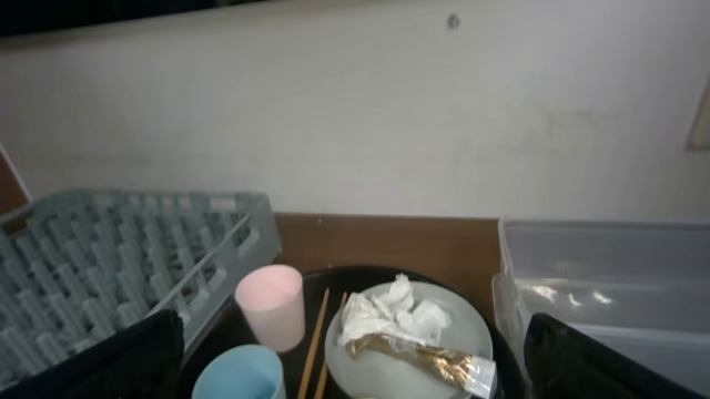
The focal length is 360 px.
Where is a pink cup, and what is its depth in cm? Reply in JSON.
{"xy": [270, 289], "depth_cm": 42.7}
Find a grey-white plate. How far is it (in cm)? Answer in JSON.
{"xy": [375, 376], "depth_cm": 39.2}
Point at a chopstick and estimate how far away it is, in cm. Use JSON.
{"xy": [324, 369], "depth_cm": 40.4}
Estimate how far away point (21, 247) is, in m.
0.645
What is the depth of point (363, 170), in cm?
66.3
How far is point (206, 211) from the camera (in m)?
0.651
